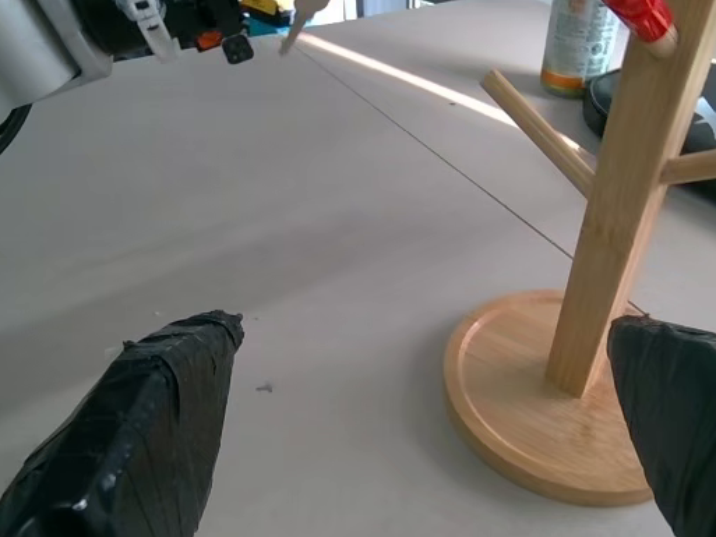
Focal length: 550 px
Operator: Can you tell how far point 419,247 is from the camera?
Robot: I'd estimate 353 millimetres.
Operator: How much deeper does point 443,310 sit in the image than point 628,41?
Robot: Around 145 millimetres deeper.
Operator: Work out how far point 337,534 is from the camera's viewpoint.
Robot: I'd estimate 212 millimetres.
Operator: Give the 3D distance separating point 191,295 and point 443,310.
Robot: Around 148 millimetres.
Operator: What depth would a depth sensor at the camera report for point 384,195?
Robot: Looks like 404 millimetres.
